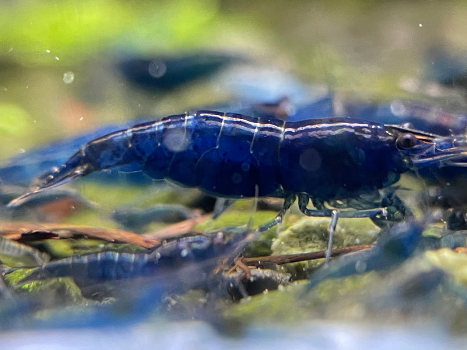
i need the depth for the blue shrimp at pixel (271, 159)
I need it in mm. No need to be exact.
Roughly 37 millimetres
How wide must the gripper open to fit around the blue shrimp in background at pixel (148, 266)? I need it in mm. No need to be exact.
Roughly 2 millimetres
Estimate depth: the blue shrimp in background at pixel (148, 266). I need it in mm. No need to be exact.
Roughly 31 millimetres
